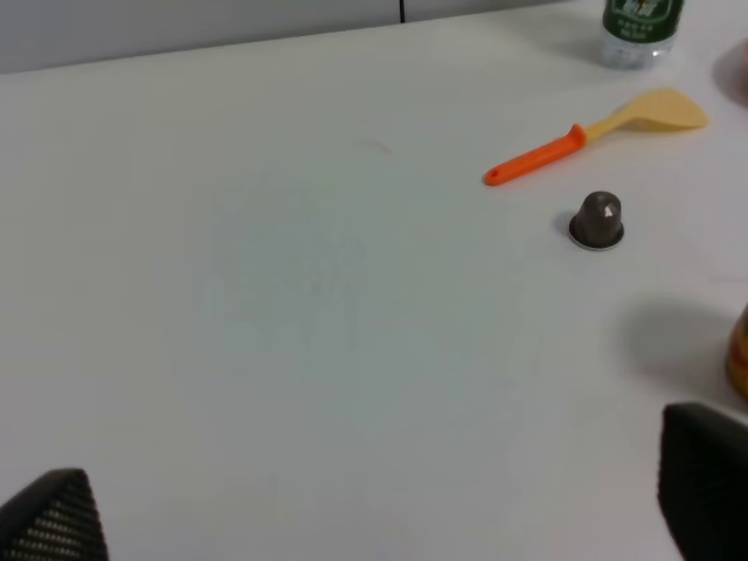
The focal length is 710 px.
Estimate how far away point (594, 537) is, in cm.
36.4
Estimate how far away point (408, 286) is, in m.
0.476
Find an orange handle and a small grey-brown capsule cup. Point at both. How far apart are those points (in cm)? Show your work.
Orange handle: pixel (567, 145), depth ≈ 53.2 cm
Small grey-brown capsule cup: pixel (596, 228), depth ≈ 47.3 cm
Offset in the image plane ≈ 6.6 cm
Depth offset = 53.2 - 47.3 = 5.9 cm
Total distance = √(offset in the image plane² + depth offset²) = √(6.6² + 5.9²) = 8.9 cm
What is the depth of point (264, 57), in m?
0.660
